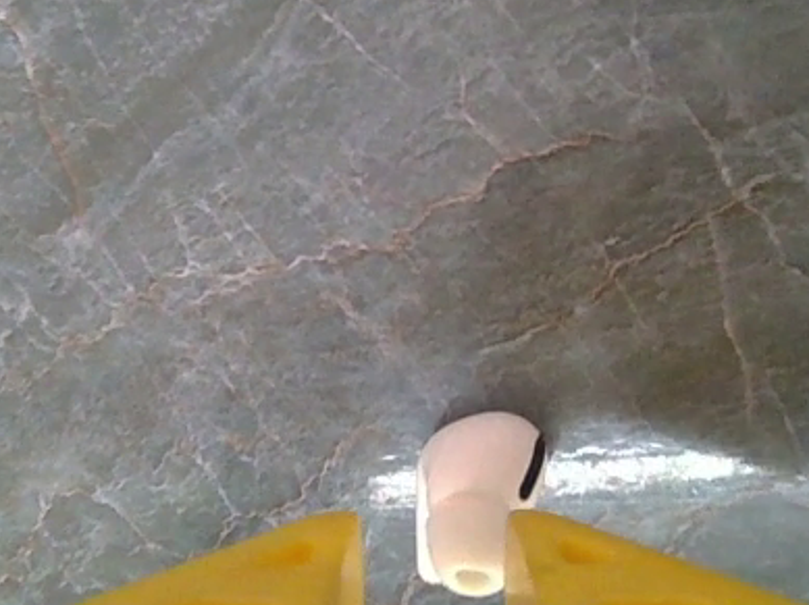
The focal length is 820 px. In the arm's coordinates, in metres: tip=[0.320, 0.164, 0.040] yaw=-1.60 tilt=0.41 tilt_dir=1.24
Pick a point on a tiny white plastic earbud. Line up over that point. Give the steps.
Tiny white plastic earbud: pixel (481, 466)
Where the gripper would land: (460, 507)
Error right in the image ≈ 0.001 m
Error up in the image ≈ 0.003 m
Image right, in the arm's axes = (cos(yaw), sin(yaw)) = (cos(-1.60), sin(-1.60)) = (-0.029, -1.000)
Image up, in the arm's axes = (-sin(yaw), cos(yaw)) = (1.000, -0.029)
Move = error right · image right + error up · image up = 0.001 · (-0.029, -1.000) + 0.003 · (1.000, -0.029) = (0.003, -0.001) m
New position = tip + move = (0.320, 0.164) + (0.003, -0.001) = (0.323, 0.163) m
Length of the move = √(0.003² + (-0.001)²) = 0.003 m
Lined up to begin with (within 0.02 m)? 0.003 < 0.02, so yes
